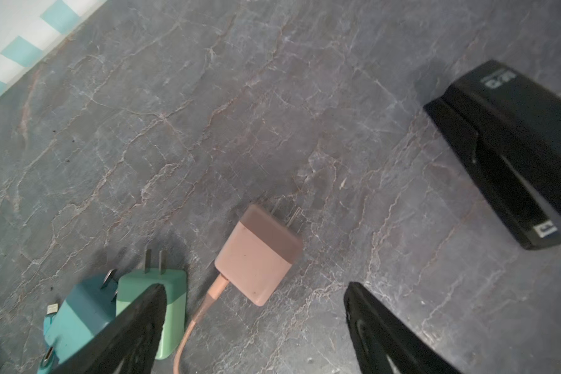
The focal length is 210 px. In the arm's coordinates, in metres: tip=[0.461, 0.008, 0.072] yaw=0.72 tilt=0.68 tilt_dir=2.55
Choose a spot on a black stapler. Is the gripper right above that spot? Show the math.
Black stapler: pixel (495, 114)
Spot straight below the gripper: (268, 281)
Error right in the image ≈ 0.121 m
Error up in the image ≈ 0.084 m
Image right, in the arm's axes = (cos(yaw), sin(yaw)) = (cos(0.72), sin(0.72)) = (0.752, 0.659)
Image up, in the arm's axes = (-sin(yaw), cos(yaw)) = (-0.659, 0.752)
Move = error right * image right + error up * image up = 0.121 * (0.752, 0.659) + 0.084 * (-0.659, 0.752) = (0.036, 0.143) m
New position = tip + move = (0.461, 0.008) + (0.036, 0.143) = (0.497, 0.151) m
Length of the move = sqrt(0.036^2 + 0.143^2) = 0.147 m
Lined up (within 0.02 m)? 0.147 >= 0.02, so no
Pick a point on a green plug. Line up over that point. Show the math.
Green plug: pixel (134, 282)
Spot straight below the gripper: (268, 281)
Error right in the image ≈ -0.092 m
Error up in the image ≈ -0.005 m
Image right, in the arm's axes = (cos(yaw), sin(yaw)) = (cos(0.72), sin(0.72)) = (0.752, 0.659)
Image up, in the arm's axes = (-sin(yaw), cos(yaw)) = (-0.659, 0.752)
Move = error right * image right + error up * image up = -0.092 * (0.752, 0.659) + (-0.005) * (-0.659, 0.752) = (-0.066, -0.064) m
New position = tip + move = (0.461, 0.008) + (-0.066, -0.064) = (0.395, -0.056) m
Length of the move = sqrt((-0.066)^2 + (-0.064)^2) = 0.092 m
Lined up before the move (within 0.02 m)? 0.092 >= 0.02, so no
